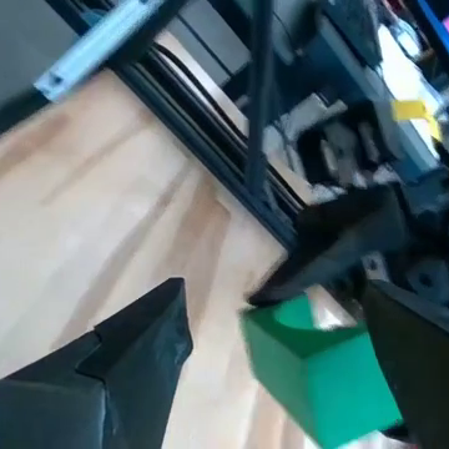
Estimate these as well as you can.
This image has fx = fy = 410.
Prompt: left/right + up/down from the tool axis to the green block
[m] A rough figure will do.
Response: 0.01 to the right, then 0.03 down

